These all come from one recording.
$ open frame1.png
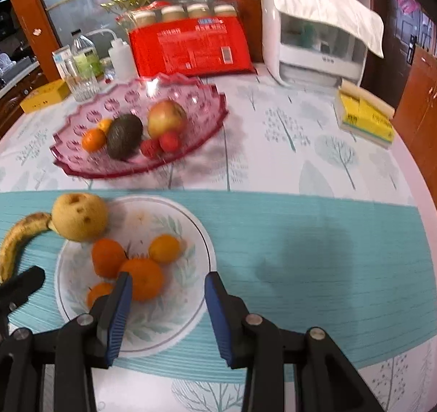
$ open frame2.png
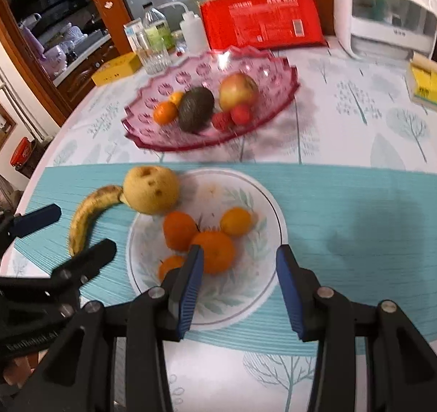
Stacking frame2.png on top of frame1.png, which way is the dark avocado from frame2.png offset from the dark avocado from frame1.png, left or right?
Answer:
right
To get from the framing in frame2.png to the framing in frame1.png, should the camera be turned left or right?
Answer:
right
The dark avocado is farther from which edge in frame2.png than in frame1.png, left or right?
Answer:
left
